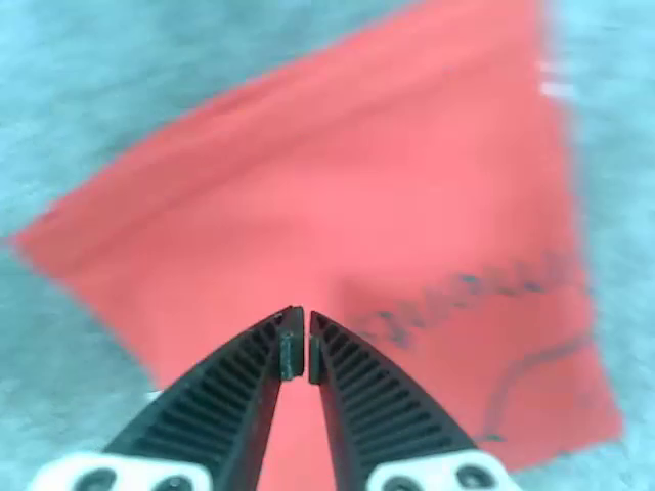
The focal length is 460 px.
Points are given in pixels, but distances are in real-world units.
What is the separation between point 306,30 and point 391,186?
0.055 metres

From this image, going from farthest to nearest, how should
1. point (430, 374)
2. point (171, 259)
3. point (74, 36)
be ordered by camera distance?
point (430, 374), point (171, 259), point (74, 36)

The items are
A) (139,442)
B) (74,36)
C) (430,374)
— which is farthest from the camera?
(430,374)

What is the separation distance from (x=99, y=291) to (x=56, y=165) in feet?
0.153

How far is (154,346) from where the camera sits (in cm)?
17.8

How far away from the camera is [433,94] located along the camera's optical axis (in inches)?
5.69

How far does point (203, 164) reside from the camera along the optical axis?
153 mm

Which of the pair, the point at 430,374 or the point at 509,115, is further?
the point at 430,374

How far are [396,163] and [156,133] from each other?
78 mm

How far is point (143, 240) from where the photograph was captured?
16.2cm

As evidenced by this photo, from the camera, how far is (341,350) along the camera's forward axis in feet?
0.374

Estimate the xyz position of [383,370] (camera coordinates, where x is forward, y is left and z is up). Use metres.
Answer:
(0.106, -0.010, -0.029)

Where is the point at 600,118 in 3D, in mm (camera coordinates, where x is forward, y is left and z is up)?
(150, -85, 41)

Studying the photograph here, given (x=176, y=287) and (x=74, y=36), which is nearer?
(x=74, y=36)

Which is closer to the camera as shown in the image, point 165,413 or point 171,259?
point 165,413

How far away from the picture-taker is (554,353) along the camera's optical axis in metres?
0.185

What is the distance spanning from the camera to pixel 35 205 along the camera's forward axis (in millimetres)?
156

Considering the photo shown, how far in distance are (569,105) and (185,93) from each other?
0.121 metres

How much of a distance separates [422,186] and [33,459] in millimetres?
200

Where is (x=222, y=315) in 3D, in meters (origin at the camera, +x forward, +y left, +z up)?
(0.174, 0.043, -0.026)

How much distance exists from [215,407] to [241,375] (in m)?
0.012

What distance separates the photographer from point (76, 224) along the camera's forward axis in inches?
6.26

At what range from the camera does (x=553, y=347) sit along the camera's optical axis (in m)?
0.184
